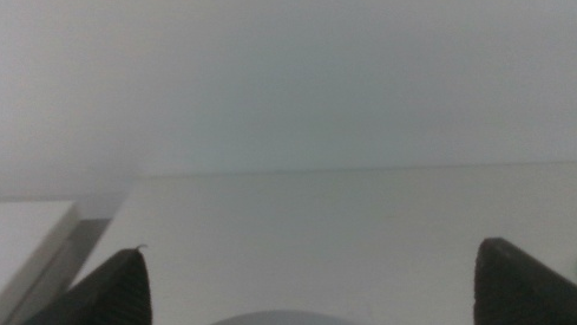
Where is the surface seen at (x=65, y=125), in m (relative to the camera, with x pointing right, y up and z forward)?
(-0.263, 0.043, 0.638)

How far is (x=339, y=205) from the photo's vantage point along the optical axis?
1.873 ft

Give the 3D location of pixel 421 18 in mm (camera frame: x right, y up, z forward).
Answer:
(146, 158, 579)

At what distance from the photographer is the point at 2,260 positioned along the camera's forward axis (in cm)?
49.8

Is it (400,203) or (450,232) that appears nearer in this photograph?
(450,232)

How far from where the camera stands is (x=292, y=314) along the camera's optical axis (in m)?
0.390

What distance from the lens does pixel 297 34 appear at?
58.9 cm

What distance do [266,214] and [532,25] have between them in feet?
1.171

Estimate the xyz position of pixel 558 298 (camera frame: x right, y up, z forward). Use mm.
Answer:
(45, -22, 88)

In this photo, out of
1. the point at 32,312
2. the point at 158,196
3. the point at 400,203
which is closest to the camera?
the point at 32,312

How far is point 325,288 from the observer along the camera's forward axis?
1.440ft

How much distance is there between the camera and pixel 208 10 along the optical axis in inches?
22.87

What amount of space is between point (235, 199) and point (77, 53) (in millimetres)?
241

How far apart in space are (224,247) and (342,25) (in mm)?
271

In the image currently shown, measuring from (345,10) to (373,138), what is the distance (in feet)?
0.511

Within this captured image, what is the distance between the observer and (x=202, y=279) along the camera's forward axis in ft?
1.512

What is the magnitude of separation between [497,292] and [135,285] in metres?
0.073

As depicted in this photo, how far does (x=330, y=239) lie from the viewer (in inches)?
20.08

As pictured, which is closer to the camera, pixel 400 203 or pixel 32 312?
pixel 32 312

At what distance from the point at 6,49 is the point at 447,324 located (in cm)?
53.7

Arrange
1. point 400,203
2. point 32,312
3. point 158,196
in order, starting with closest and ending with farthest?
point 32,312 → point 400,203 → point 158,196

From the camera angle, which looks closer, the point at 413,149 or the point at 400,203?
the point at 400,203

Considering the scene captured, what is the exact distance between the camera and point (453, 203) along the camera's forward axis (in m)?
0.559
